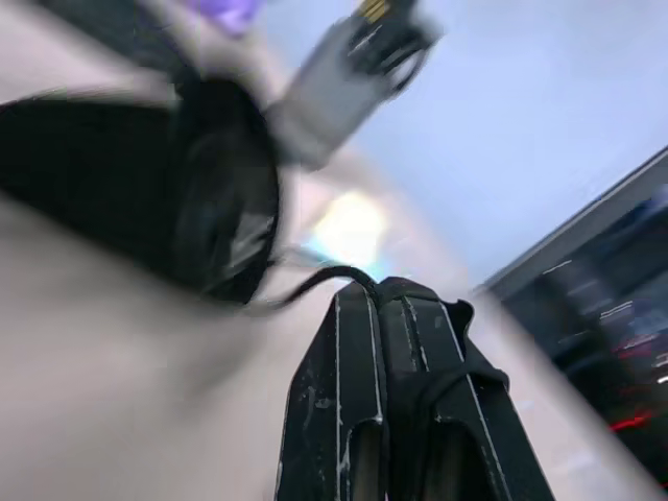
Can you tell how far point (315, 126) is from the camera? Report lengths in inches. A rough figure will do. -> Estimated at 16 in.
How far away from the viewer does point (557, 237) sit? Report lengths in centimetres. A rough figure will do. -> I'd say 73 cm.
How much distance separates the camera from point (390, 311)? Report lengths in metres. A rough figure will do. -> Somewhere near 0.08 m.
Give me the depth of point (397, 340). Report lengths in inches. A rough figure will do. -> Roughly 3 in.
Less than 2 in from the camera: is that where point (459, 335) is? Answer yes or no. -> No.
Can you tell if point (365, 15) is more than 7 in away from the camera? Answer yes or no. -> Yes.
